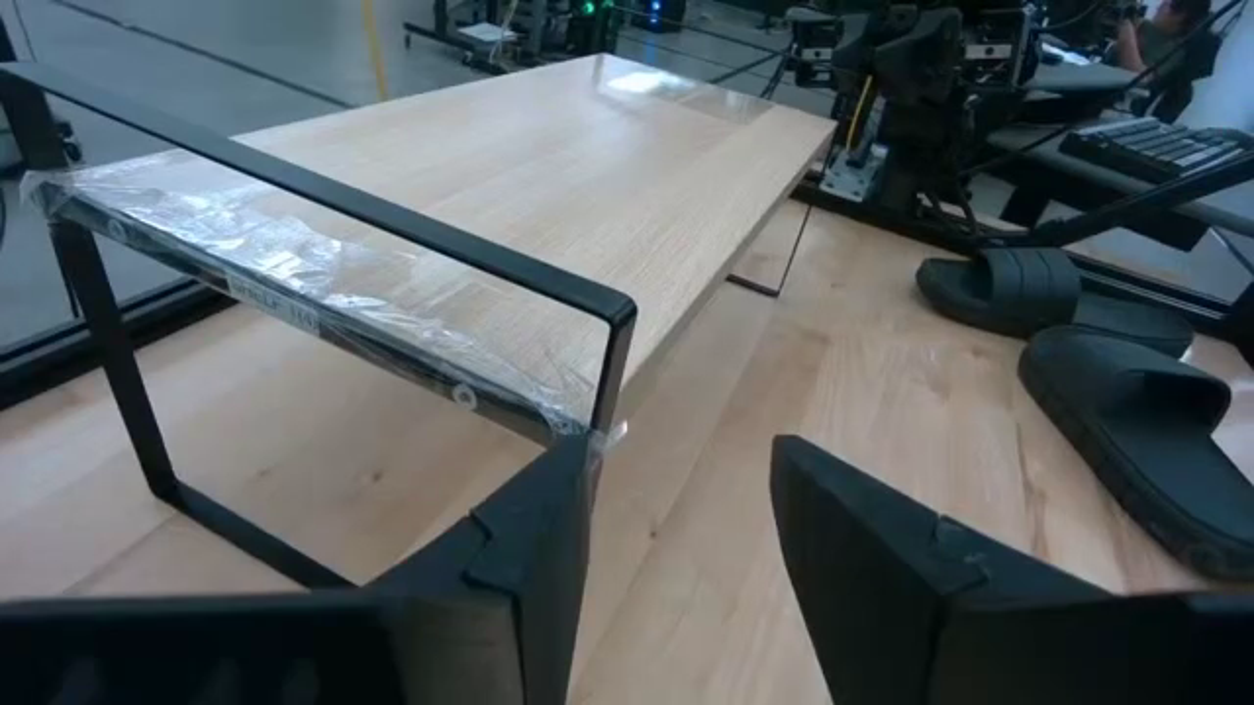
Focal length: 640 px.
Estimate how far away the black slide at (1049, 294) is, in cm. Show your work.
Actual span ≈ 21.2 cm
Endpoints: (915, 278), (1154, 308)
Apparent span = √((1154 − 915)² + (308 − 278)²) = 241 px
Distance from the camera = focal length × actual span / apparent span = 640 × 21.2 / 241 = 56.3 cm
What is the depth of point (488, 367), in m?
0.154
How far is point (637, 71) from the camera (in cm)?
45.9
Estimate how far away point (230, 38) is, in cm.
316.7
